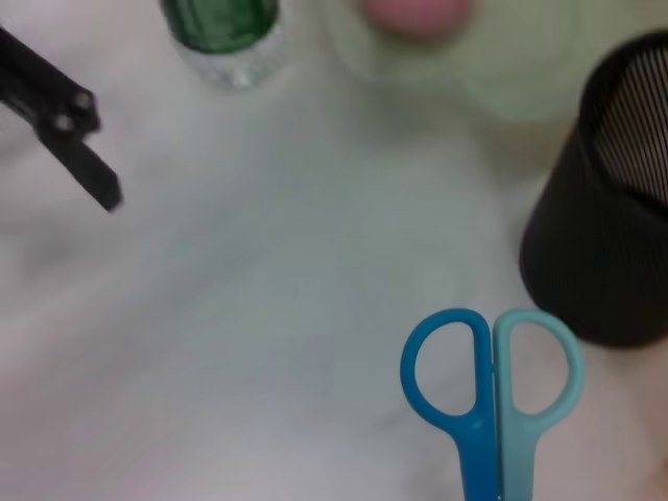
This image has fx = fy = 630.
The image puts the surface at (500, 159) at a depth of 31 centimetres.
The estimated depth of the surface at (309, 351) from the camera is 28 centimetres.
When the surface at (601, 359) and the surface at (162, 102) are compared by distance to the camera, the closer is the surface at (601, 359).
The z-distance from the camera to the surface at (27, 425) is 27 centimetres.
